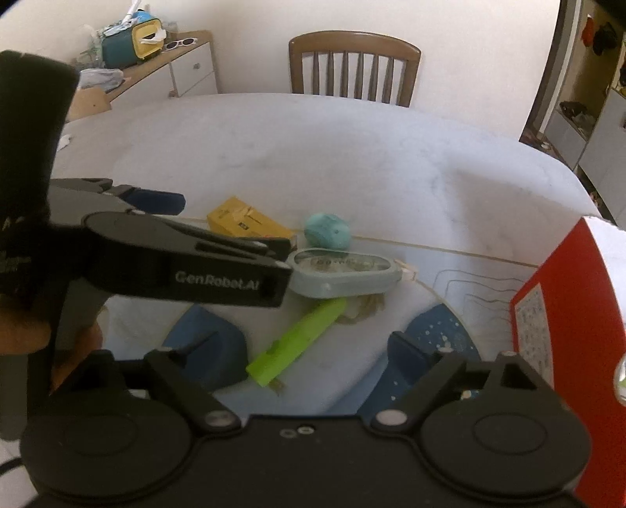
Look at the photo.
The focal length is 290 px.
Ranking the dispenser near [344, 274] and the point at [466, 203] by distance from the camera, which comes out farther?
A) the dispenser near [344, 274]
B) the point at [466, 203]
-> B
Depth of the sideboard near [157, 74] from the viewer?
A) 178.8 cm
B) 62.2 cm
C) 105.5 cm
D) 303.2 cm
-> B
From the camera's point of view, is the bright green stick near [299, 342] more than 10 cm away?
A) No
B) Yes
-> B
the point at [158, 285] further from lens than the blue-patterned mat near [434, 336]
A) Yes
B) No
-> B
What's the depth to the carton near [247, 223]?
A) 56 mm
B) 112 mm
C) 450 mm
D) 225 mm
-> D
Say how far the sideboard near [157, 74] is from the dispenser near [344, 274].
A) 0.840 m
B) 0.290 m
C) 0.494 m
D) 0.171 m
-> A
